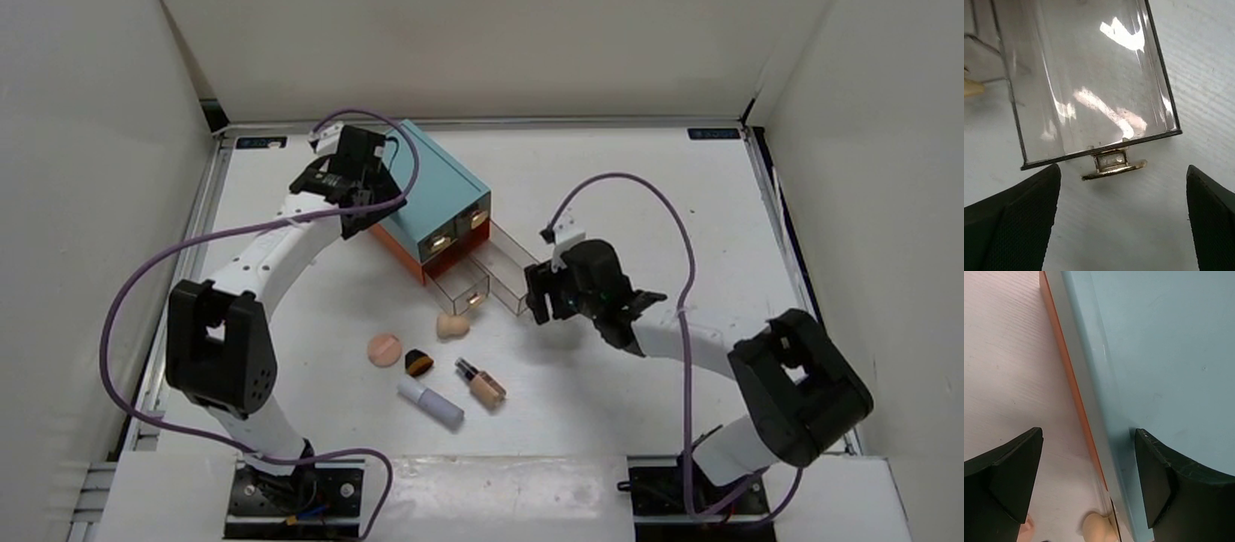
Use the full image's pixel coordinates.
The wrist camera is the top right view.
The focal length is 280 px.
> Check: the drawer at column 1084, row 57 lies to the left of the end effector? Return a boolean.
True
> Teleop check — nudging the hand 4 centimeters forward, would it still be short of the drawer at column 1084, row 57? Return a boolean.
True
